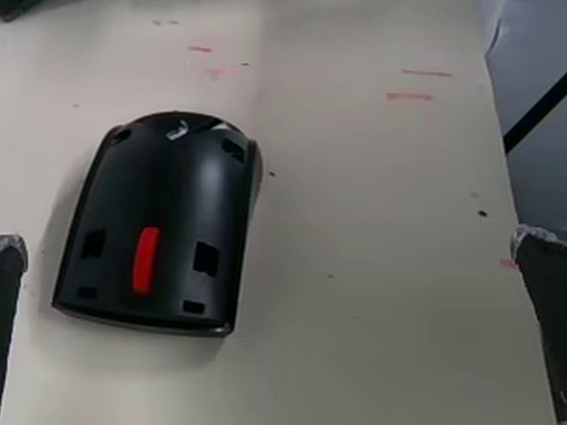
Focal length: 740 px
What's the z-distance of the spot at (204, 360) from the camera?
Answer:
The z-distance from the camera to the spot at (204, 360) is 23.4 centimetres.
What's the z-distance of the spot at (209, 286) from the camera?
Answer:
The z-distance from the camera to the spot at (209, 286) is 23.1 centimetres.
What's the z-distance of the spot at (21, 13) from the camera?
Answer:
The z-distance from the camera to the spot at (21, 13) is 35.4 centimetres.
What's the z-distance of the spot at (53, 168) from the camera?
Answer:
The z-distance from the camera to the spot at (53, 168) is 28.6 centimetres.
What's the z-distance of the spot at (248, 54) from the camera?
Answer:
The z-distance from the camera to the spot at (248, 54) is 34.9 centimetres.
